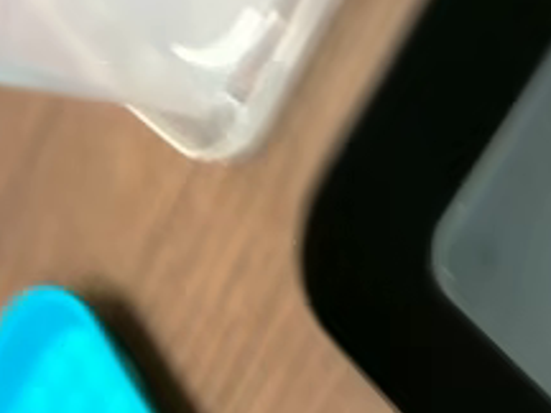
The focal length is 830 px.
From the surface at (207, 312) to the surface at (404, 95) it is 12.3 cm.
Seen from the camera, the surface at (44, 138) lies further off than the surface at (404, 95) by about 18.0 cm.
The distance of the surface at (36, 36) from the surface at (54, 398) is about 16.5 cm.
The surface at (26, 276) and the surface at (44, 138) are 5.7 cm apart.
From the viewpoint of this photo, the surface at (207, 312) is 28.0 cm away.
